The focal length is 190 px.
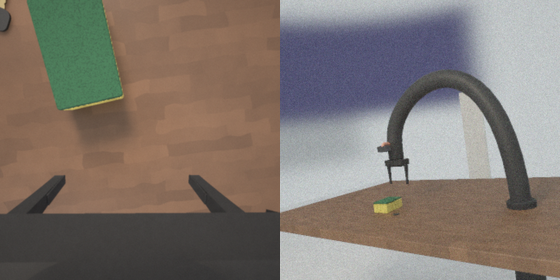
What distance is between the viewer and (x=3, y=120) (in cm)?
20.2

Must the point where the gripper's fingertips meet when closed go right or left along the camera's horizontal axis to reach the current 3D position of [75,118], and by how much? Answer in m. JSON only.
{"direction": "left", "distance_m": 0.062}

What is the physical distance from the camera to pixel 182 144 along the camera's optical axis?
218 mm

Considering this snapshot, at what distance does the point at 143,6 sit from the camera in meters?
0.192

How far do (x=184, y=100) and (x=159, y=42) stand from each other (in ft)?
0.219

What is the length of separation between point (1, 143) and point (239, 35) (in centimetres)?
28.5

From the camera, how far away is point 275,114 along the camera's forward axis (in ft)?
0.719

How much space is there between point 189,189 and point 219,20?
0.187 metres

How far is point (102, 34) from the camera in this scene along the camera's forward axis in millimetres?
159

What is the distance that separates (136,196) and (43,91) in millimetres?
159

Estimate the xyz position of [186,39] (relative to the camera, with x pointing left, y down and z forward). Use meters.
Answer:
(-0.049, -0.106, 0.200)

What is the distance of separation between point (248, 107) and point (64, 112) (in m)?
0.205

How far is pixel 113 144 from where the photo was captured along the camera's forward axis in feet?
0.701

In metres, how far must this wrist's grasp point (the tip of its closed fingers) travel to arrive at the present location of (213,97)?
0.137

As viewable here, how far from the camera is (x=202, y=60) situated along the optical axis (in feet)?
0.671

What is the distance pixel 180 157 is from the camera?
0.221 meters

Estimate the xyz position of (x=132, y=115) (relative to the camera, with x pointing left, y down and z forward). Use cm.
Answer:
(0.9, -2.7, 21.0)

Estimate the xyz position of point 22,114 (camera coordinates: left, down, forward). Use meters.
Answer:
(0.130, -0.029, 0.202)

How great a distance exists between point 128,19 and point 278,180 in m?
0.251

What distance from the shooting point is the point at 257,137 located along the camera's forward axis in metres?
0.222

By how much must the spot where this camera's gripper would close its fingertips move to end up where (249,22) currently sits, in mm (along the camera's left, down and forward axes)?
(-123, -152, 58)
